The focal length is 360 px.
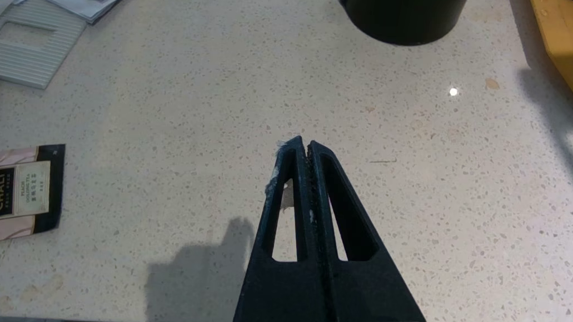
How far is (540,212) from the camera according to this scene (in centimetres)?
31.7

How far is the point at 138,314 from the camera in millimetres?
282

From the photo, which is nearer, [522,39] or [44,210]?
[44,210]

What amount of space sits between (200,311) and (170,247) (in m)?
0.06

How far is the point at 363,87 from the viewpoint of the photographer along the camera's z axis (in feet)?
1.23

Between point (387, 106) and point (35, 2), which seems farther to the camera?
point (35, 2)

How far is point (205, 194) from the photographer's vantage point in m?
0.32

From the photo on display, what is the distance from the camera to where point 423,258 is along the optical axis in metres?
0.30

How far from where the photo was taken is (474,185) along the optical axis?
12.91 inches

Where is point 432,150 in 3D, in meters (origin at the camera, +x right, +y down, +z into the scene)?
(0.138, -0.010, 0.343)

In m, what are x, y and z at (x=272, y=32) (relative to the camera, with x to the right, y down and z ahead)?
(-0.018, -0.149, 0.409)

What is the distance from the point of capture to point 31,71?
380mm

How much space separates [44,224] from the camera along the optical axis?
1.025ft

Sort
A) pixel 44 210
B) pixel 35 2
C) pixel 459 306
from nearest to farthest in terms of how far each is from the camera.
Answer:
pixel 459 306 → pixel 44 210 → pixel 35 2

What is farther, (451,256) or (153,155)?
(153,155)

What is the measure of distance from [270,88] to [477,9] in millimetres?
266

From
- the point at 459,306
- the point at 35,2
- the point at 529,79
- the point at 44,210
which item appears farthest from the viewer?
the point at 35,2

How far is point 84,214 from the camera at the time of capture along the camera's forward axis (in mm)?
317

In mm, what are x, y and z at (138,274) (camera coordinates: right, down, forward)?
(-127, 97, 294)

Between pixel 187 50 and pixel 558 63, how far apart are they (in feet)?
1.26

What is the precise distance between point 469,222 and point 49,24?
1.652 feet

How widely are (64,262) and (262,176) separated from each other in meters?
0.19

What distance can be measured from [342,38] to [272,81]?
0.10 meters
